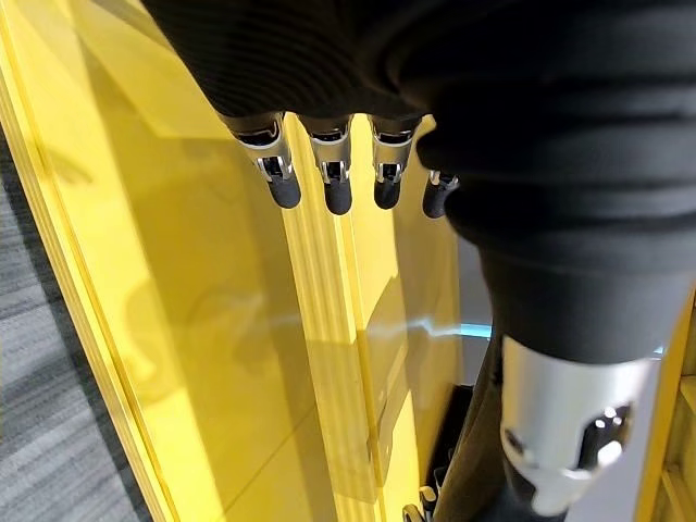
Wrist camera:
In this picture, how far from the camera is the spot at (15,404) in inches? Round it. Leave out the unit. 19
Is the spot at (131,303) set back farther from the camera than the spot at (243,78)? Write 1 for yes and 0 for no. 1
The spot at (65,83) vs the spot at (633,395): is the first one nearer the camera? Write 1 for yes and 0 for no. 0
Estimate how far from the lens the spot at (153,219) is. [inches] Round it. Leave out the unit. 19
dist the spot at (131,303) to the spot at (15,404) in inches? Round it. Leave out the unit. 10
